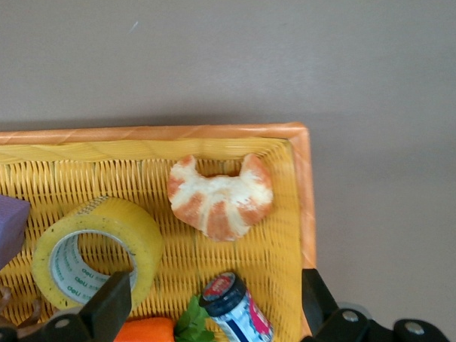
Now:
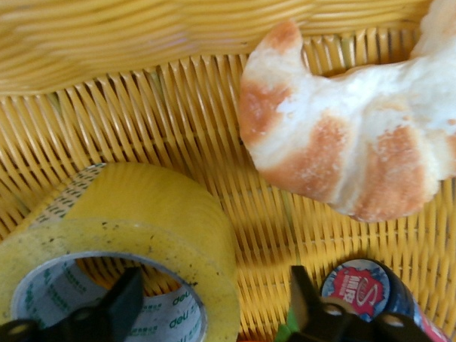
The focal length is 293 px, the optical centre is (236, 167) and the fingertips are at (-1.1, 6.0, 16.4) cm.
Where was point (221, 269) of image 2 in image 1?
[147, 249]
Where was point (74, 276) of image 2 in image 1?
[75, 253]
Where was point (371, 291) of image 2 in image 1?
[225, 284]
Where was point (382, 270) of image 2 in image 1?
[234, 276]
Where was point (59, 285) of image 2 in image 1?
[68, 254]
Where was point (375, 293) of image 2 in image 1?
[226, 285]
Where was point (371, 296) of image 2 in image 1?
[224, 287]
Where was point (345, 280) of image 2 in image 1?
[217, 281]
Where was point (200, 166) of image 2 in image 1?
[152, 206]
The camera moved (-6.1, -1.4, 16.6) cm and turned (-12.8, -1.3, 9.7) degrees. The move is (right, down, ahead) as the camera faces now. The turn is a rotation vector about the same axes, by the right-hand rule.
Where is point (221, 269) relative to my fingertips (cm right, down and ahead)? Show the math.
Same point in image 1: (147, 249)
Lens distortion: small
Corrected for the turn = (147, 249) rotated by (12.8, 1.3, -9.7) degrees = (167, 194)
Parallax in y = 194 - 269 = -75 px
Pixels from centre = 194 - 167 = 27 px
Depth = (focal length × move down - pixels from centre × move ahead) / parallax = (293 × (-1.4) - 27 × 16.6) / (-75) = (-410.2 - 448.2) / (-75) = -858.4 / (-75) = 11.4 cm
Right of the camera = (x - centre x) × depth / focal length = (221 - 236) × 11.4 / 293 = -0.6 cm
Down from the camera = (y - centre y) × depth / focal length = (269 - 167) × 11.4 / 293 = 4.0 cm
Offset = (right, down, depth) - fingertips = (-0.6, 4.0, 11.4) - (-1.1, 6.0, 16.4) = (0.5, -2.0, -5.0) cm
Between the fingers? no
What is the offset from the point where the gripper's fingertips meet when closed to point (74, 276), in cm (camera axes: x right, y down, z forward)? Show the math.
Same point in image 1: (75, 253)
Lens distortion: small
Corrected for the turn = (75, 253) rotated by (12.8, 1.3, -9.7) degrees = (101, 208)
Parallax in y = 208 - 276 = -68 px
Pixels from centre = 208 - 167 = 41 px
Depth = (focal length × move down - pixels from centre × move ahead) / parallax = (293 × (-1.4) - 41 × 16.6) / (-68) = (-410.2 - 680.6) / (-68) = -1090.8 / (-68) = 16.0 cm
Right of the camera ≈ -9.0 cm
Down from the camera ≈ 6.0 cm
Offset = (right, down, depth) - fingertips = (-9.0, 6.0, 16.0) - (-1.1, 6.0, 16.4) = (-7.9, 0.0, -0.4) cm
Between the fingers? no
